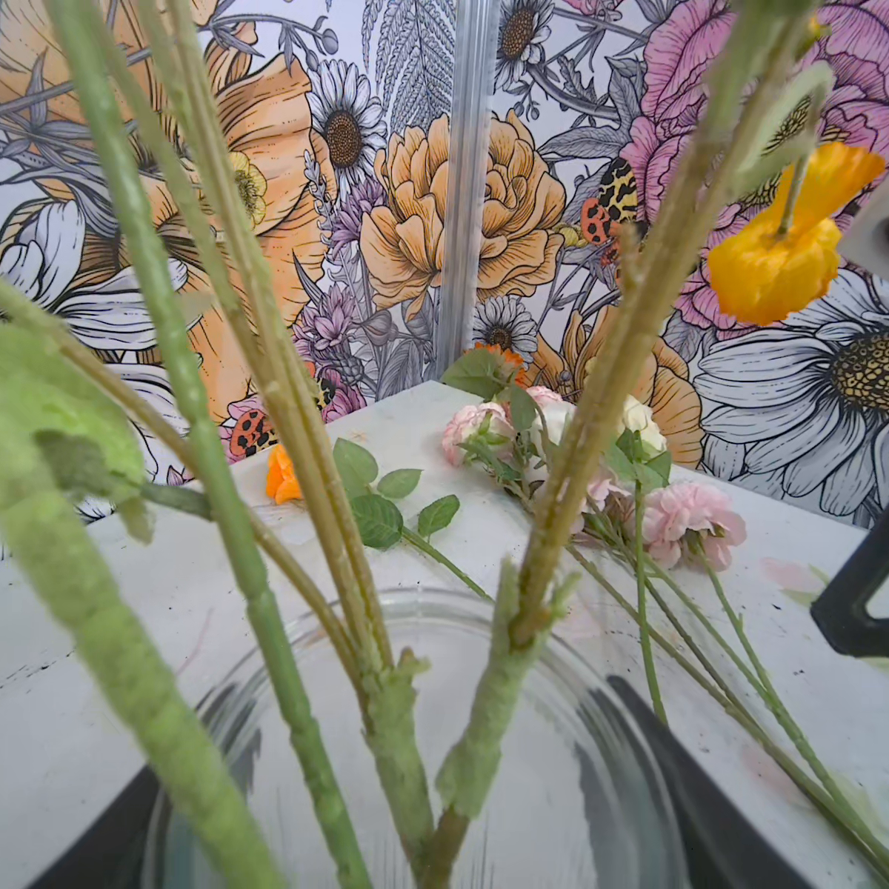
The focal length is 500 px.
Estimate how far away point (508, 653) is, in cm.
8.1
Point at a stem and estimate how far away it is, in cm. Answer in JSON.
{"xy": [639, 572], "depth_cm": 36.2}
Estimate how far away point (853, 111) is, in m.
0.45
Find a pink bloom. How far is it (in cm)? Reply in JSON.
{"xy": [476, 418], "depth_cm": 52.7}
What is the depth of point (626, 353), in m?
0.07
